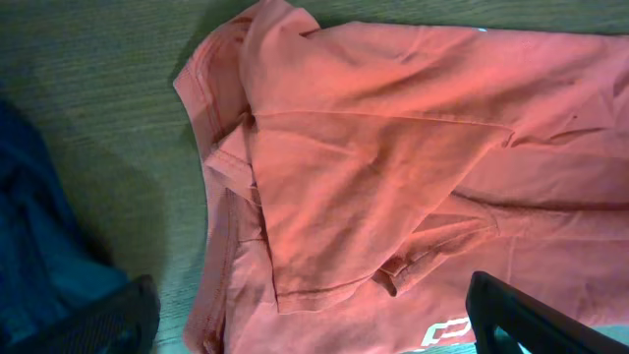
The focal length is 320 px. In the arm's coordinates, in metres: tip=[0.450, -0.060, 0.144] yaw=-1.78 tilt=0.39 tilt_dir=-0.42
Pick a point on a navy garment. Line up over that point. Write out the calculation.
Navy garment: pixel (55, 279)
Where the gripper would land: (298, 209)
Gap right in the image ≈ -0.156 m
Gap up in the image ≈ -0.040 m
Image right, in the arm's axes = (cos(yaw), sin(yaw)) = (cos(-1.78), sin(-1.78)) = (-0.208, -0.978)
Image up, in the arm's axes = (-sin(yaw), cos(yaw)) = (0.978, -0.208)
Move = gap right × image right + gap up × image up = -0.156 × (-0.208, -0.978) + (-0.040) × (0.978, -0.208) = (-0.007, 0.161) m
Target = tip + move = (0.450, -0.060) + (-0.007, 0.161) = (0.443, 0.101) m
Length of the move = √((-0.007)² + 0.161²) = 0.161 m
Lined up before moving (within 0.02 m)? 0.161 ≥ 0.02, so no
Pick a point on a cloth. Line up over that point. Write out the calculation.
Cloth: pixel (414, 147)
Where the gripper would land: (298, 209)
Gap right in the image ≈ 0.086 m
Gap up in the image ≈ 0.047 m
Image right, in the arm's axes = (cos(yaw), sin(yaw)) = (cos(-1.78), sin(-1.78)) = (-0.208, -0.978)
Image up, in the arm's axes = (-sin(yaw), cos(yaw)) = (0.978, -0.208)
Move = gap right × image right + gap up × image up = 0.086 × (-0.208, -0.978) + 0.047 × (0.978, -0.208) = (0.028, -0.094) m
Target = tip + move = (0.450, -0.060) + (0.028, -0.094) = (0.478, -0.154) m
Length of the move = √(0.028² + (-0.094)²) = 0.098 m
Lined up before moving (within 0.02 m)? 0.098 ≥ 0.02, so no
